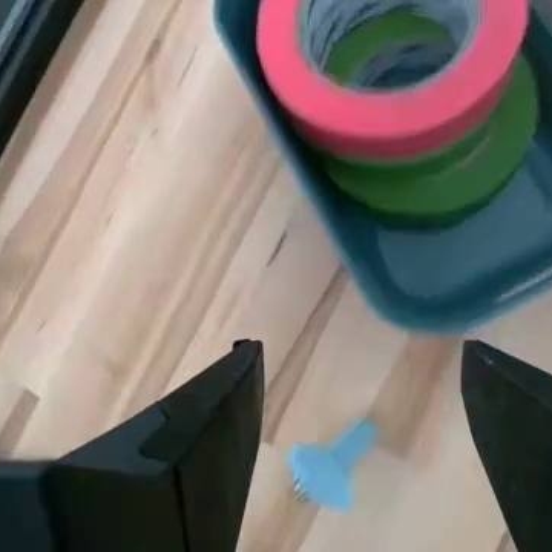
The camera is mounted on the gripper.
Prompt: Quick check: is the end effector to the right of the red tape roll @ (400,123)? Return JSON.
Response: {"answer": false}

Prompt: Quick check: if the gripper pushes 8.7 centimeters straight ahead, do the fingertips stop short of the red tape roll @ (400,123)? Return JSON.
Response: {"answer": true}

